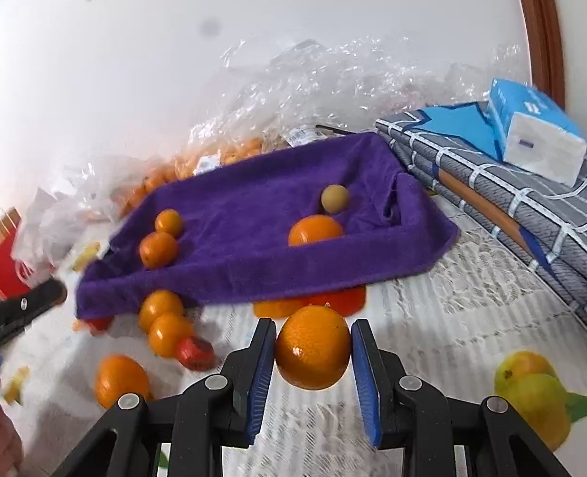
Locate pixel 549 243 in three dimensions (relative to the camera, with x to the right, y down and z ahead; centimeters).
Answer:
(15.9, 0.0, 13.1)

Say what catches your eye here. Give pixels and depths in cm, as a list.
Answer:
- towel (260, 215): 30.7 cm

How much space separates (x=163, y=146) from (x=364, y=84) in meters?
0.41

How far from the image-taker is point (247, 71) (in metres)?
0.45

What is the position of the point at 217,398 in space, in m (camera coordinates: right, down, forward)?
(-0.022, 0.043, 0.070)

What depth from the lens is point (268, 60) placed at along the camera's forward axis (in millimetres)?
442

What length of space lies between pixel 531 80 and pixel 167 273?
0.68 metres

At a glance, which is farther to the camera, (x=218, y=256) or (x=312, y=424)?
(x=218, y=256)

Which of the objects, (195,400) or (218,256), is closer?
(195,400)

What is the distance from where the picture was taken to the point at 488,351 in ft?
0.42

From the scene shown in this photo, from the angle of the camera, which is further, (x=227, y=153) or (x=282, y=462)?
(x=227, y=153)

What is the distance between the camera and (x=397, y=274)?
0.616 ft

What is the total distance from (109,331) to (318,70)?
18.29 inches

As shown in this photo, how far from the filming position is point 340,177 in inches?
12.05

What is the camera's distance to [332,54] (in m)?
0.41

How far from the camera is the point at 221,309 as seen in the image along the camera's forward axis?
22.2 centimetres

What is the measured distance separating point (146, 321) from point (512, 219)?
28.4 cm

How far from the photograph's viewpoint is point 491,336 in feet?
0.44
